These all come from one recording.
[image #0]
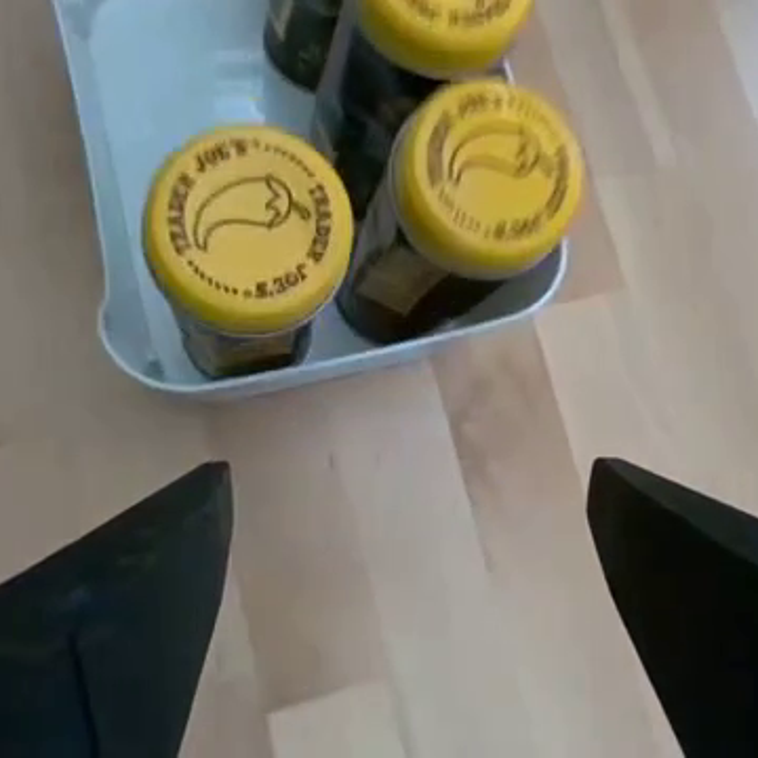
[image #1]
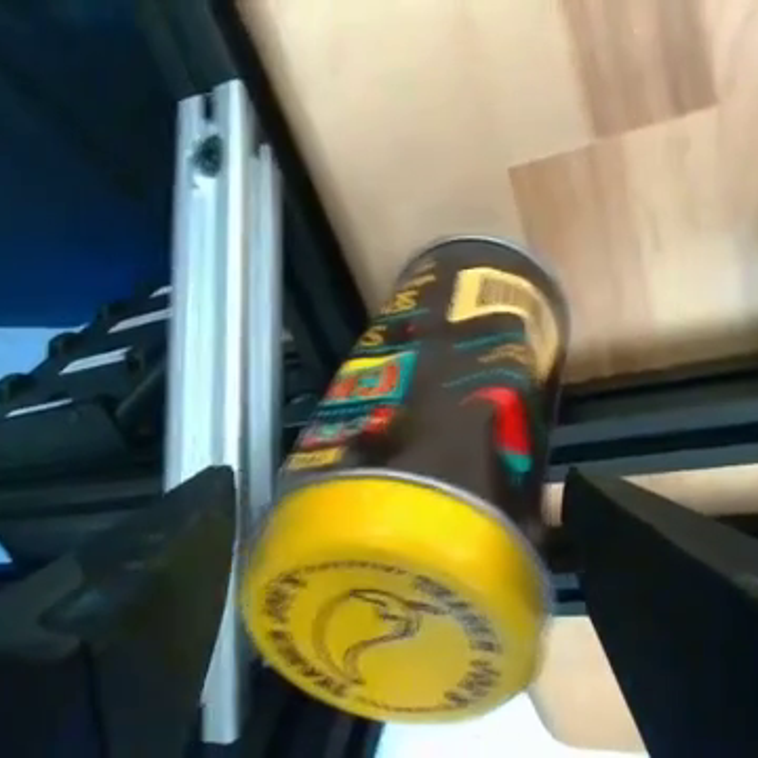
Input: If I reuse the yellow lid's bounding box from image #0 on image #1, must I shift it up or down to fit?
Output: Down
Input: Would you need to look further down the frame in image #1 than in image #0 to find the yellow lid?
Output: Yes
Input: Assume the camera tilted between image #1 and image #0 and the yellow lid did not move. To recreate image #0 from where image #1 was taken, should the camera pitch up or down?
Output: Down
